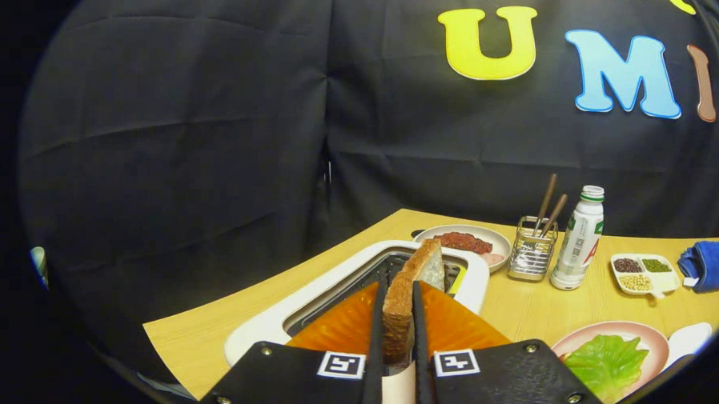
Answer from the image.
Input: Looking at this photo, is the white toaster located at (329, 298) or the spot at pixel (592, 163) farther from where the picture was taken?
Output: The spot at pixel (592, 163).
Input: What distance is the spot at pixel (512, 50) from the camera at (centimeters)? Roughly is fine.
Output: 55 cm.
